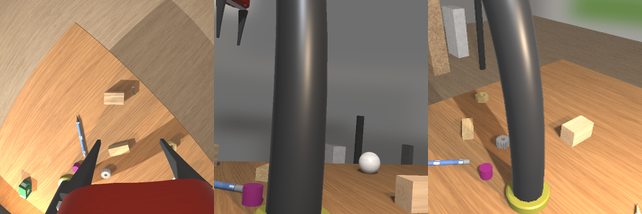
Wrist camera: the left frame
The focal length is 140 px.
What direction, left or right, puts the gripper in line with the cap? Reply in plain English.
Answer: Left, no doubt.
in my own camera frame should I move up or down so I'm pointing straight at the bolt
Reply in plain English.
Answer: Nudge it up.
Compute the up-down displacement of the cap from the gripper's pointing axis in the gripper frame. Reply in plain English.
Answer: Should be 23.7 centimetres down.
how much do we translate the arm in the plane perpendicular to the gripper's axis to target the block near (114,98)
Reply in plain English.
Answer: Move the gripper 2.9 centimetres left and 0.8 centimetres up.
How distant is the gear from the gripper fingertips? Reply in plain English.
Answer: I'd put it at 37.7 centimetres.
